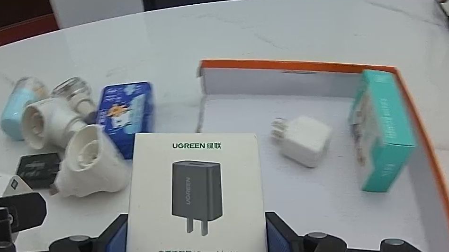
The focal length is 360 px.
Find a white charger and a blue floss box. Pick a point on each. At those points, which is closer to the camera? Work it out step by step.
White charger: pixel (304, 137), depth ≈ 31.7 cm
Blue floss box: pixel (125, 109), depth ≈ 36.1 cm
Compare the depths: 31.7 < 36.1
Closer: white charger
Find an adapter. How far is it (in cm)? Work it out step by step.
Location: (196, 182)
Opposite edges: (171, 198), (221, 198)
Apparent size = 221 − 171 = 50 px
Physical size ≈ 1.9 cm
Depth = focal length × physical size / apparent size = 360 × 1.9 / 50 = 13.7 cm
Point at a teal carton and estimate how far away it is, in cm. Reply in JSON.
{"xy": [381, 128], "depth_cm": 26.3}
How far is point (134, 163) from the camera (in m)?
0.14
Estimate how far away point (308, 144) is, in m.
0.31
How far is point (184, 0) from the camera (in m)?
1.30
